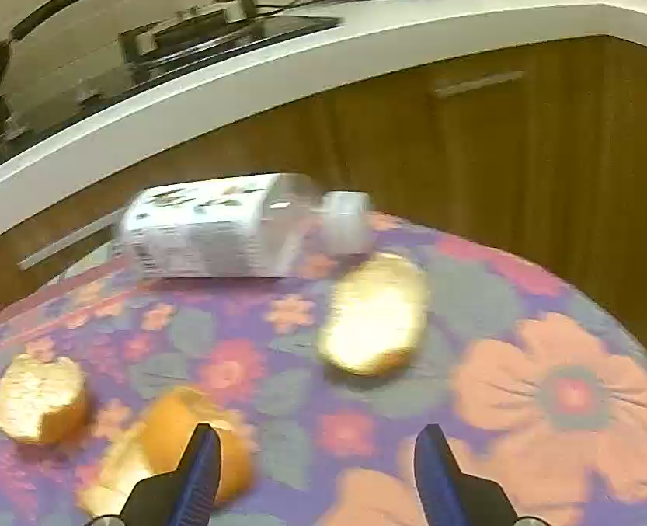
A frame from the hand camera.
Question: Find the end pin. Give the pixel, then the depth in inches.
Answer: not in this picture

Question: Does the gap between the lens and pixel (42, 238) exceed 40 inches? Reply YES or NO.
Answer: NO

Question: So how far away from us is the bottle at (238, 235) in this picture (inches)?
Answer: 11.8

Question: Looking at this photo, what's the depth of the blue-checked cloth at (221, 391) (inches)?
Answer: no blue-checked cloth visible

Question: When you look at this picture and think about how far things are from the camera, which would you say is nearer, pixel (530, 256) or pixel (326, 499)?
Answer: pixel (326, 499)

